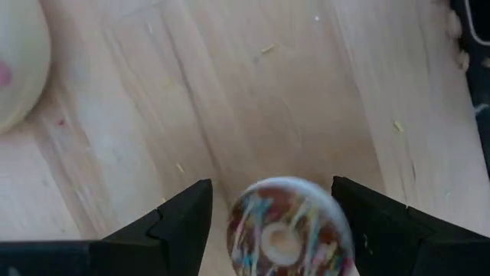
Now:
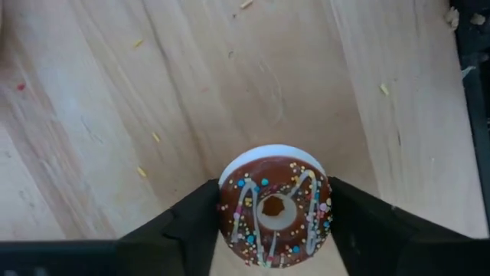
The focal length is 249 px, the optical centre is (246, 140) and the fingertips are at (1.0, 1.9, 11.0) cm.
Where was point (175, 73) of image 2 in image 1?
[200, 109]
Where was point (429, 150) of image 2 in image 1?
[444, 184]
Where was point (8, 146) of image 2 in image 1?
[46, 176]
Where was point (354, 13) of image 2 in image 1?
[368, 56]
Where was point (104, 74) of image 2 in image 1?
[135, 111]
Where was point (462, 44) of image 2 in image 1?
[474, 83]
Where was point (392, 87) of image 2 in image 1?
[406, 124]
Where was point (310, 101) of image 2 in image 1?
[326, 135]
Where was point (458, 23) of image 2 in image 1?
[469, 65]
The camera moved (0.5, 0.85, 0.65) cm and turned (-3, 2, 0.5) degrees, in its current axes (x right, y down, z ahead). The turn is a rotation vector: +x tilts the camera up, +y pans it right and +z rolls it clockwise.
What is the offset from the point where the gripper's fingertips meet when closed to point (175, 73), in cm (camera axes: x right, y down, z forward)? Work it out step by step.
Same point in image 1: (200, 109)
Lens distortion: small
Without the rotation = (200, 109) rotated by (3, -2, -0.5) degrees = (190, 96)
Disparity in y = 96 - 73 = 23 px
Pixels from centre = 96 - 140 = -44 px
Depth = (focal length · move down - pixels from centre · move ahead) / disparity = (249 · 0.85 - (-44) · 0.65) / 23 = (211.65 - (-28.6)) / 23 = 240.25 / 23 = 10.4 cm
Right of the camera = (x - centre x) · depth / focal length = (175 - 246) · 10.4 / 249 = -3.0 cm
Down from the camera = (y - centre y) · depth / focal length = (73 - 140) · 10.4 / 249 = -2.8 cm
Offset = (right, down, depth) - fingertips = (-3.0, -2.8, 10.4) - (1.0, 1.9, 11.0) = (-4.0, -4.7, -0.6) cm
Between the fingers? no
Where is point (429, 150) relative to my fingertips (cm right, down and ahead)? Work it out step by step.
Same point in image 1: (444, 184)
Lens distortion: small
Without the rotation = (444, 184) rotated by (3, -2, -0.5) degrees = (429, 168)
Disparity in y = 168 - 150 = 18 px
Pixels from centre = 168 - 140 = 28 px
Depth = (focal length · move down - pixels from centre · move ahead) / disparity = (249 · 0.85 - 28 · 0.65) / 18 = (211.65 - 18.2) / 18 = 193.45 / 18 = 10.7 cm
Right of the camera = (x - centre x) · depth / focal length = (429 - 246) · 10.7 / 249 = 7.9 cm
Down from the camera = (y - centre y) · depth / focal length = (150 - 140) · 10.7 / 249 = 0.4 cm
Offset = (right, down, depth) - fingertips = (7.9, 0.4, 10.7) - (1.0, 1.9, 11.0) = (6.9, -1.5, -0.3) cm
Between the fingers? no
